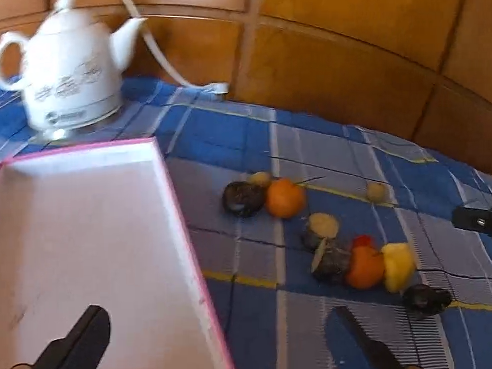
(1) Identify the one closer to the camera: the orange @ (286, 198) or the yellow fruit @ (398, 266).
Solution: The yellow fruit.
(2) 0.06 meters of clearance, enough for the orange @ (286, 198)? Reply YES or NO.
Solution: YES.
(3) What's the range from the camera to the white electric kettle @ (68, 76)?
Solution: 32.4 centimeters.
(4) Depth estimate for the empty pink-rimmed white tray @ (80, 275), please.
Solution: 23.0 centimeters.
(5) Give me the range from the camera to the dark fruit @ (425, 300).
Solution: 22.4 centimeters.
